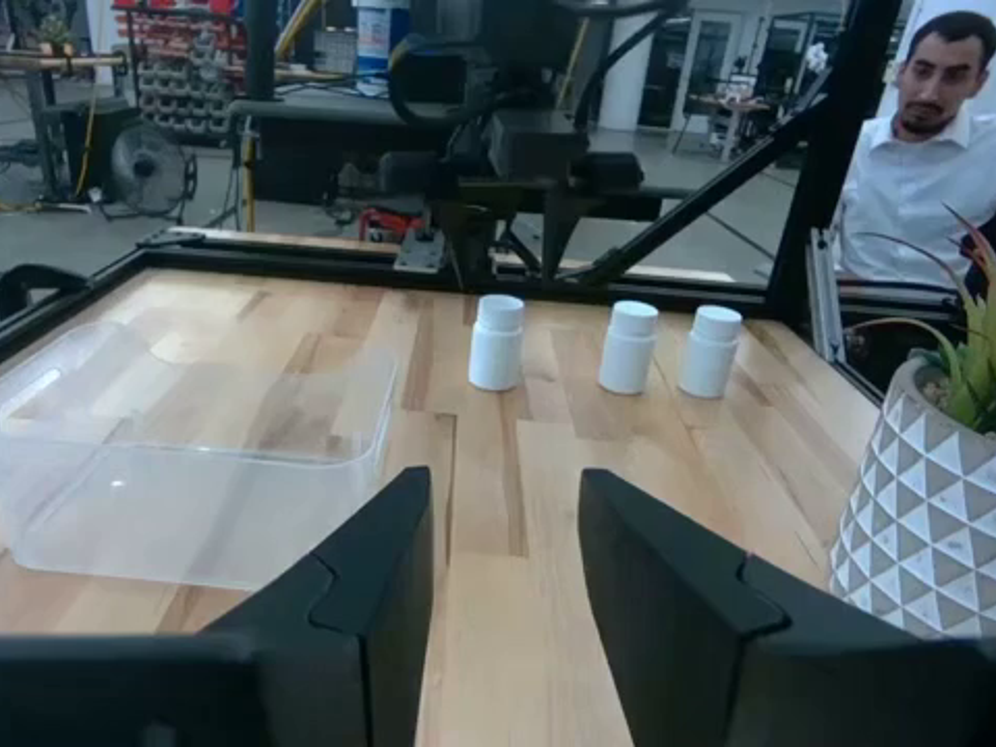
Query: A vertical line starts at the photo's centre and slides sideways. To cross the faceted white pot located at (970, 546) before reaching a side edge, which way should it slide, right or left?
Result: right
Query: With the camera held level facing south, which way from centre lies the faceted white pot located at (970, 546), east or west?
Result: west
